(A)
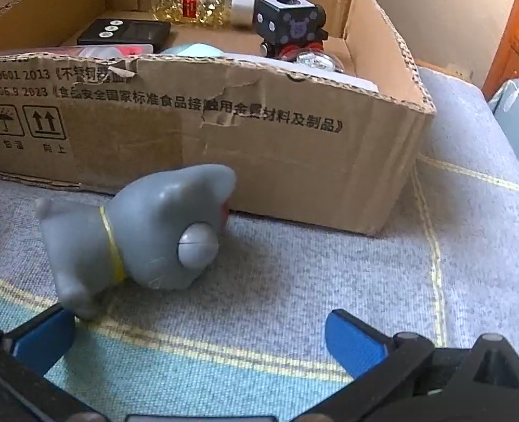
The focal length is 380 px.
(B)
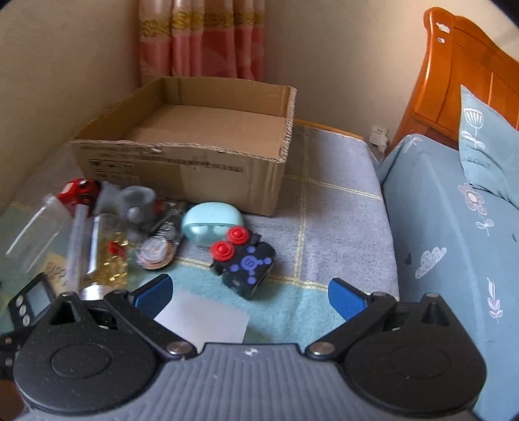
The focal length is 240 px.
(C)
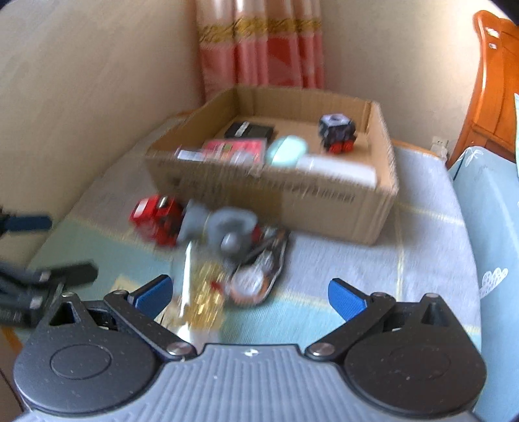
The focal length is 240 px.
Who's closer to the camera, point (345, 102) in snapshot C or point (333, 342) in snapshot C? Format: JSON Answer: {"estimate": "point (333, 342) in snapshot C"}
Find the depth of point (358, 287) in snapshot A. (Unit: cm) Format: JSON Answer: {"estimate_cm": 17.0}
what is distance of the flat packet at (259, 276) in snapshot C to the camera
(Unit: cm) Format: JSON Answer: {"estimate_cm": 20.4}
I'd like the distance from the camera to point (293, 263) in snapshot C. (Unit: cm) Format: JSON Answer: {"estimate_cm": 22.3}
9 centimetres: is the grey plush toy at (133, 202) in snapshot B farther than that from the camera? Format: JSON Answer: {"estimate": true}
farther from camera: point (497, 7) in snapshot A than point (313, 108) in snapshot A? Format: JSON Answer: {"estimate": true}
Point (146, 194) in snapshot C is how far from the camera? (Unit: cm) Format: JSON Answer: {"estimate_cm": 30.2}
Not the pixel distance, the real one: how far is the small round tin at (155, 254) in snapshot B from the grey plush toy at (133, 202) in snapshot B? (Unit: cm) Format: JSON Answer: {"estimate_cm": 5.4}
